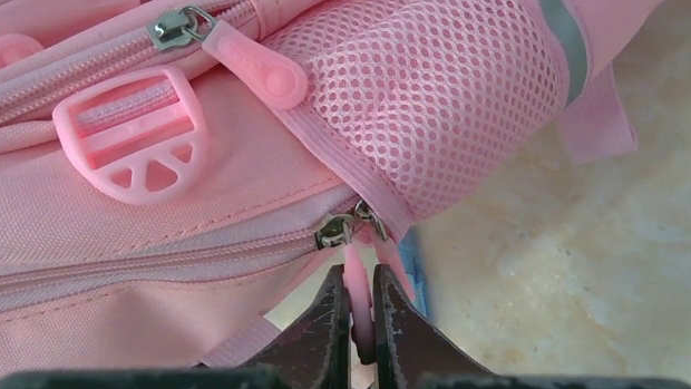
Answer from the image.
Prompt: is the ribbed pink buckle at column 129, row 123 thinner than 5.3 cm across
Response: yes

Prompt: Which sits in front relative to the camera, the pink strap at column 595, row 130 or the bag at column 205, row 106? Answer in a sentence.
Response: Between the pink strap at column 595, row 130 and the bag at column 205, row 106, the one closer to the camera is the bag.

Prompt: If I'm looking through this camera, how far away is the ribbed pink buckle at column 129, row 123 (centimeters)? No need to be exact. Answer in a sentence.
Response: The camera sees the ribbed pink buckle at column 129, row 123 at a depth of 13 cm.

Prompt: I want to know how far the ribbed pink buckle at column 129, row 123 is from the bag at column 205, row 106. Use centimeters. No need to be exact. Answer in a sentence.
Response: The bag at column 205, row 106 lies at a distance from the ribbed pink buckle at column 129, row 123 of about 2 cm.

